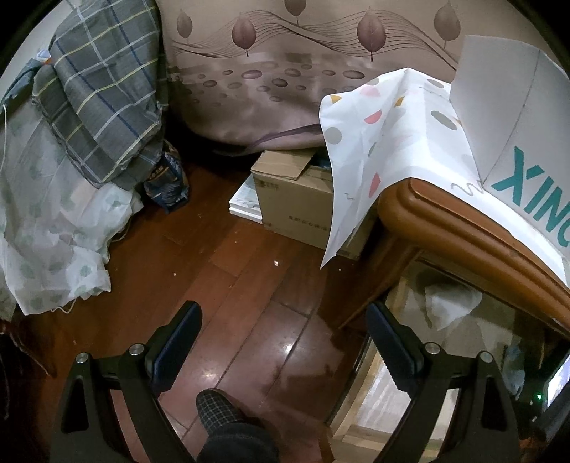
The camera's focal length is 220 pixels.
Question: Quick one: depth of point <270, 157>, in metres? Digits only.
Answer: 0.499

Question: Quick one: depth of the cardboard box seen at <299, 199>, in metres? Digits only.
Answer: 0.491

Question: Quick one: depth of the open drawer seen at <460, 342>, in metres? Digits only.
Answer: 0.234

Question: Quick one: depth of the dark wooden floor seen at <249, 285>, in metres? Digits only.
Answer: 0.590

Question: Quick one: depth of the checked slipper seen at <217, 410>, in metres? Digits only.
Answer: 0.362

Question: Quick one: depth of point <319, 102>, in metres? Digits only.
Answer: 0.423

